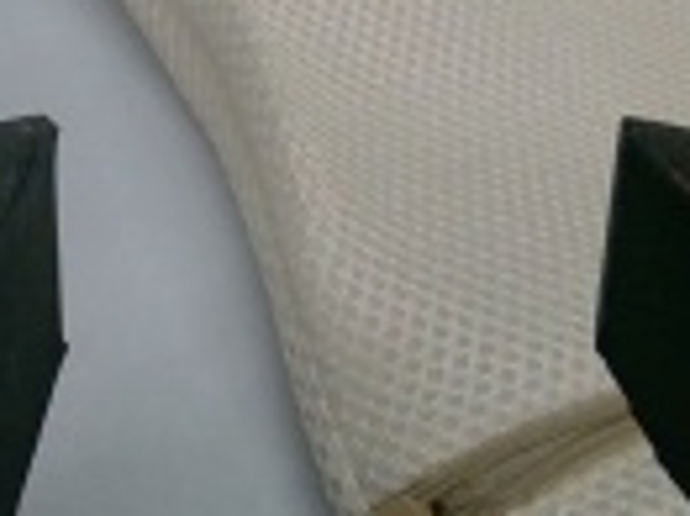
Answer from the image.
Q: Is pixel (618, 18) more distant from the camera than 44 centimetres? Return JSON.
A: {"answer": false}
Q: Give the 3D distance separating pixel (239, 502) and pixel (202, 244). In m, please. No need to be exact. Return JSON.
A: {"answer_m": 0.05}
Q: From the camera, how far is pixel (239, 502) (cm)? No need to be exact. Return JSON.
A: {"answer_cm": 20}
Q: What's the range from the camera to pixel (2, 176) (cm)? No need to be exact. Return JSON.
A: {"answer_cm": 9}
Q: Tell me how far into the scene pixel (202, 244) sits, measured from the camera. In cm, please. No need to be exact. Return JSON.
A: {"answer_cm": 23}
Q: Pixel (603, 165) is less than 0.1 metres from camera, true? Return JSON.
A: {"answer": false}
